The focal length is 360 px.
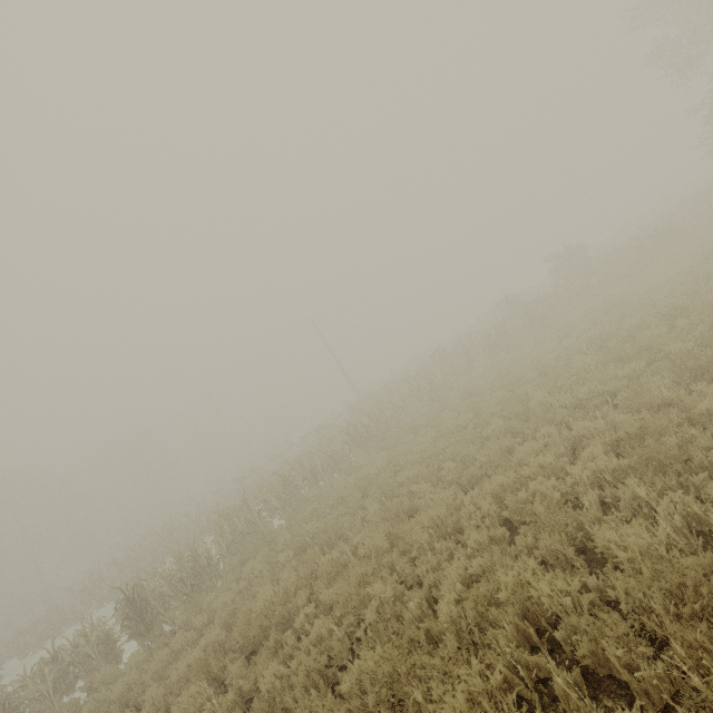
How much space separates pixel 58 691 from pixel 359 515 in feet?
34.1

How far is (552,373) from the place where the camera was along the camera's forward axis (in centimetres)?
1091

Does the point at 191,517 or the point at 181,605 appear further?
the point at 191,517

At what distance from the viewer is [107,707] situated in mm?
7984

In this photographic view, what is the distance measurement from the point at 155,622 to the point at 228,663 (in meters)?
6.25

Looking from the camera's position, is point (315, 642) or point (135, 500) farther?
point (135, 500)

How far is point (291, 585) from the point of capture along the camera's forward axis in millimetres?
7793

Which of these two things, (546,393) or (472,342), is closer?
(546,393)

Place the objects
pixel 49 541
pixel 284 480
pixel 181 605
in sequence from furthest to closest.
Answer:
1. pixel 49 541
2. pixel 284 480
3. pixel 181 605

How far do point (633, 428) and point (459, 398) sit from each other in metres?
8.96

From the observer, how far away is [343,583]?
6.25 meters

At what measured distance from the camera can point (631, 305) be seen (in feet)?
40.8

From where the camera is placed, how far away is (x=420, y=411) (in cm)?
1666

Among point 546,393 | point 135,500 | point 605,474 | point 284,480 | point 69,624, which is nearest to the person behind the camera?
point 605,474

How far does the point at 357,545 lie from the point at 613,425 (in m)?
6.03

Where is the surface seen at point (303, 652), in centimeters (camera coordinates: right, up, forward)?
(-88, -491, 592)

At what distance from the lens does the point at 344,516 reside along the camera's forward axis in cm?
1085

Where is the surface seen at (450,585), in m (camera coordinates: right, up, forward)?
(1.33, -3.24, 5.05)

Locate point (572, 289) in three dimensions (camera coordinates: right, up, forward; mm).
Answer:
(12632, 3950, 20891)
